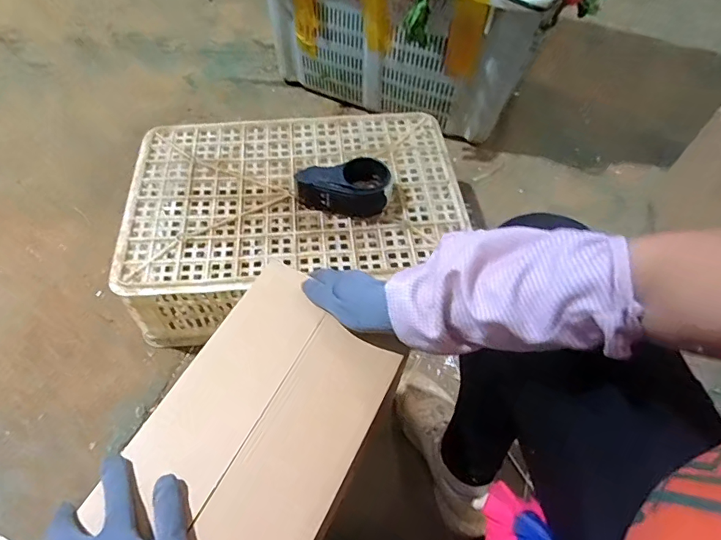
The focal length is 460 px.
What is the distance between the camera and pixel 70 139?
1.07m

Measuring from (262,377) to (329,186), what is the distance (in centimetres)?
36.3

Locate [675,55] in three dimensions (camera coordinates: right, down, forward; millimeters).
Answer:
(746, -513, 1185)

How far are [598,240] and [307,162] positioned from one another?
1.904 ft

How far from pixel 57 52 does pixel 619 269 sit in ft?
4.92

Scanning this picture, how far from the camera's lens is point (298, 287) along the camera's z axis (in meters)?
0.51

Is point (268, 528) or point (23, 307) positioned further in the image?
point (23, 307)

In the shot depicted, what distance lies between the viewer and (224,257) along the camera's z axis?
2.349 ft

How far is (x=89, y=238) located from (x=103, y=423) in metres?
0.40

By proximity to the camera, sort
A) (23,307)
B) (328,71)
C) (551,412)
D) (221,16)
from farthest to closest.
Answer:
(221,16) → (328,71) → (23,307) → (551,412)

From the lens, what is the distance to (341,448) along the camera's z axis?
0.44 meters

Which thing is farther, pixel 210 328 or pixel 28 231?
pixel 28 231

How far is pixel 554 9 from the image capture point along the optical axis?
85.7 cm

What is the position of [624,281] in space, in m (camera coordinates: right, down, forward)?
(0.181, 0.008, 0.341)

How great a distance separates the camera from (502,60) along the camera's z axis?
0.94 m

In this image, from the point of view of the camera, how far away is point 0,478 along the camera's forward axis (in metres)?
0.66

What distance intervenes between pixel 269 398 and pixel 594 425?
30.6 centimetres

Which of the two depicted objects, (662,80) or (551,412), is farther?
(662,80)

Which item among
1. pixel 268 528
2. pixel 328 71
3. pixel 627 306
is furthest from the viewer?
pixel 328 71

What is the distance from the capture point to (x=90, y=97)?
1.15 metres

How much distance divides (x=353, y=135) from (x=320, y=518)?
2.182ft

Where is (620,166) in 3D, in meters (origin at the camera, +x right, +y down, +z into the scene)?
(0.564, -0.228, 1.075)

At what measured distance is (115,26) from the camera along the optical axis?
4.329 ft
